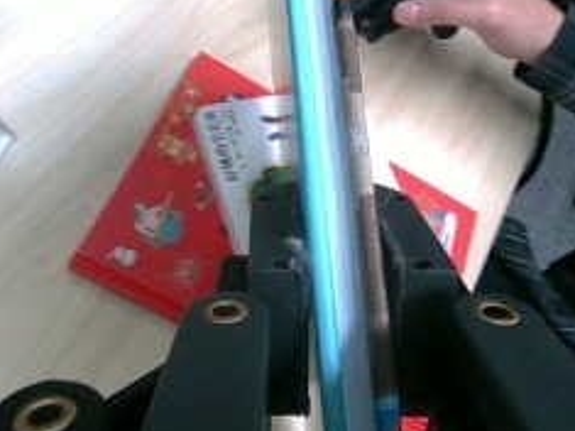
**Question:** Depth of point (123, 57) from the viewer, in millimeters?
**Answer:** Approximately 362mm.

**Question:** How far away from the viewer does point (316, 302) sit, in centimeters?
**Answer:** It's 8.1cm away.

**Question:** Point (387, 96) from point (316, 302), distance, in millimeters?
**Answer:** Roughly 380mm.

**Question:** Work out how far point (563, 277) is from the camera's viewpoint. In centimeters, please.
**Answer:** Close to 54.7cm.

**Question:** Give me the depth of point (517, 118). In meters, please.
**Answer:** Roughly 0.484m from the viewpoint.

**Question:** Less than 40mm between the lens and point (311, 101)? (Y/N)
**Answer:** N.

